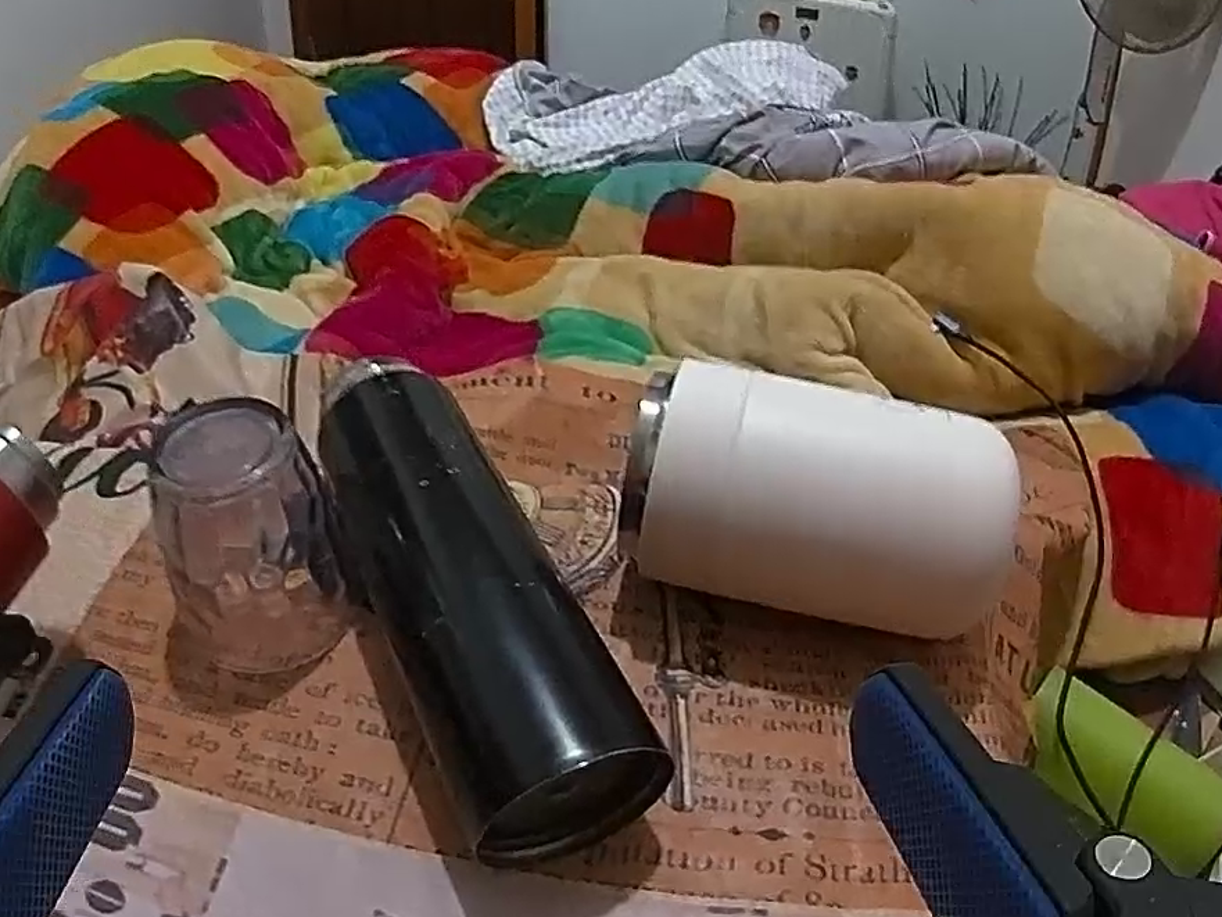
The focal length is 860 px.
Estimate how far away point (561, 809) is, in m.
0.218
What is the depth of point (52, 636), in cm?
31.5
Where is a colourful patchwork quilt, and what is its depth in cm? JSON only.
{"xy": [337, 207], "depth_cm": 84.2}
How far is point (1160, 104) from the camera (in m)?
1.396
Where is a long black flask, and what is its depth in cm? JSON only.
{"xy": [545, 745], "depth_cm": 21.0}
